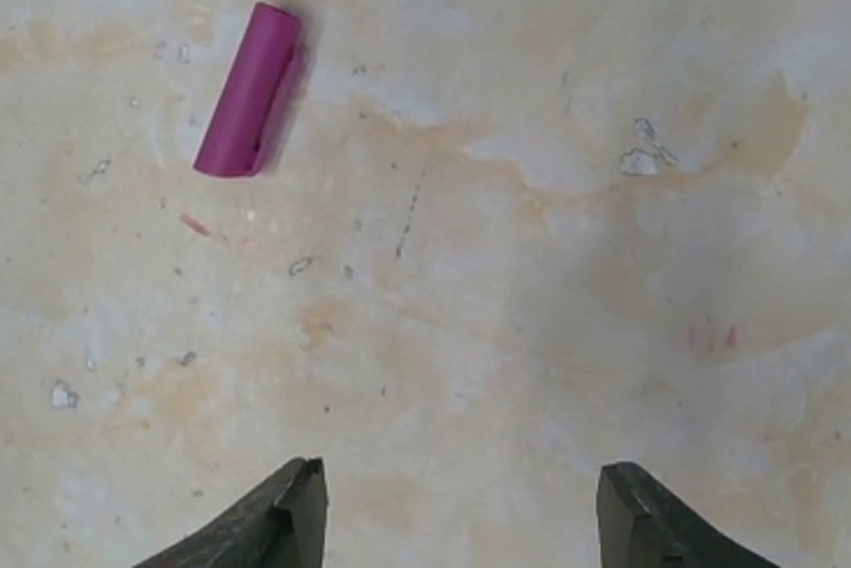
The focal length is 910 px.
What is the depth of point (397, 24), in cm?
20.4
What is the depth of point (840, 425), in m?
0.196
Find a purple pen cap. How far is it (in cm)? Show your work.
Pixel: (246, 121)
Endpoints: (227, 177), (290, 15)
Size in pixels = √((290 - 227)² + (177 - 15)²) = 174 px
True size ≈ 4.0 cm
Distance = focal length × true size / size in pixels = 910 × 4.0 / 174 = 20.9 cm
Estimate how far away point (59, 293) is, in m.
0.246
